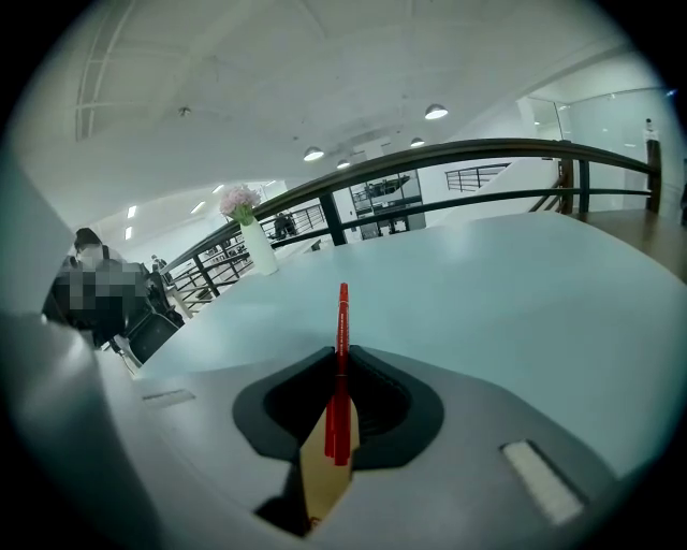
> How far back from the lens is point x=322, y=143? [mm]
Around 4499 mm
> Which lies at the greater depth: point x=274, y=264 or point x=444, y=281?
Point x=274, y=264
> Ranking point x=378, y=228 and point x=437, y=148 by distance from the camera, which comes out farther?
Point x=378, y=228
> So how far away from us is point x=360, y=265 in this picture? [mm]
Around 397 mm
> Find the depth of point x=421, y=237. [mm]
Around 444 mm
